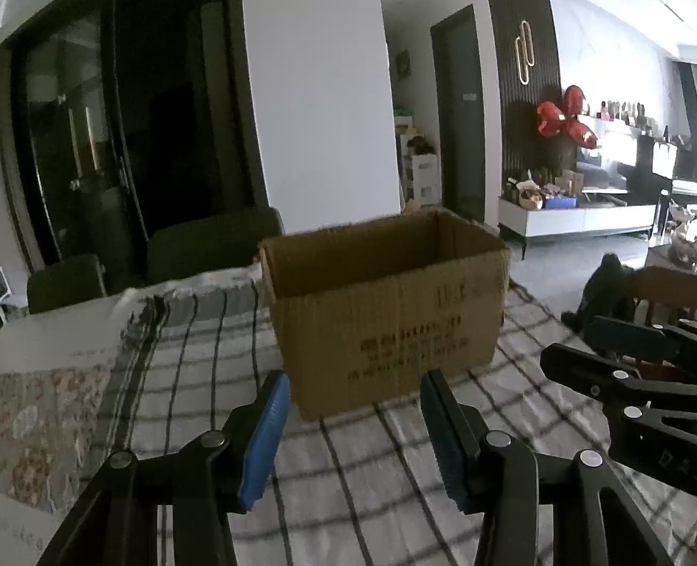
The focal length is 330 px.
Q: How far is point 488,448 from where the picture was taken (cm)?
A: 7.2 cm
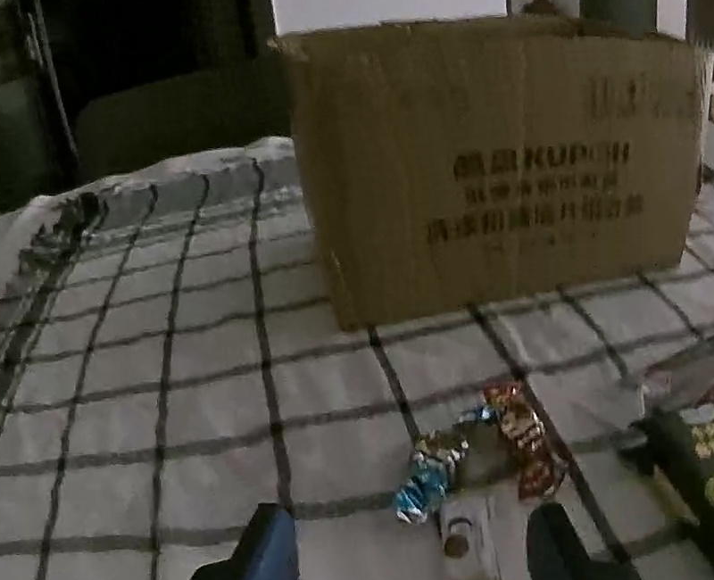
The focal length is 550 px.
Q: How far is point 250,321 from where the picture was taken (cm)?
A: 32.9 cm
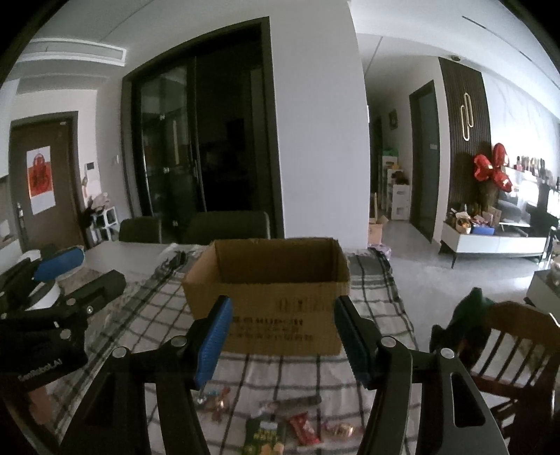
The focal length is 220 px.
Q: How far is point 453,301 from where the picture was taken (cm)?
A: 129.3 cm
